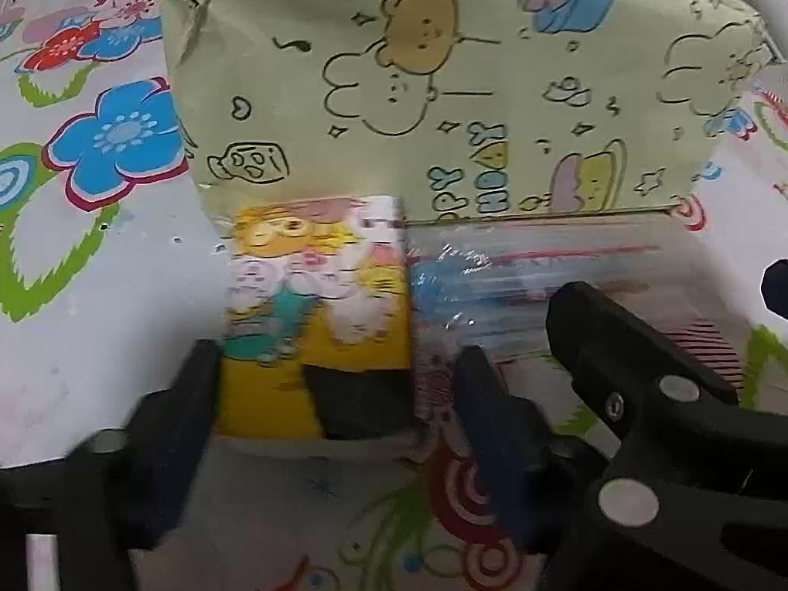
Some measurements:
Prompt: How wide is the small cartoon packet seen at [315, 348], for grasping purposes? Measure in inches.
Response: 1.7 inches

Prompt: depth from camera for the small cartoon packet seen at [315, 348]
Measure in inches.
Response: 4.3 inches

